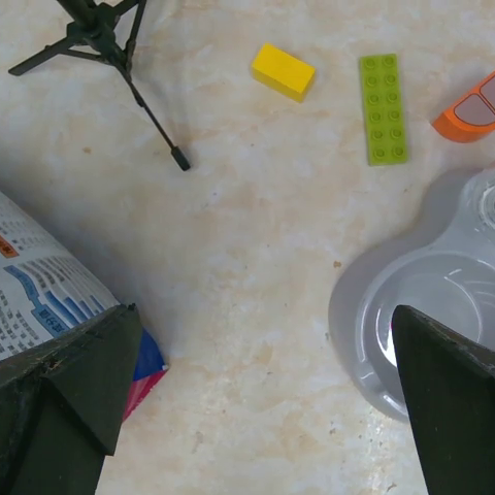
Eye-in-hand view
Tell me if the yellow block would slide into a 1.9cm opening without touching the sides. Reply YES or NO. NO
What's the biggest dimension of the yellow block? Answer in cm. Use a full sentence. A ruler laid along the yellow block would read about 5.2cm.
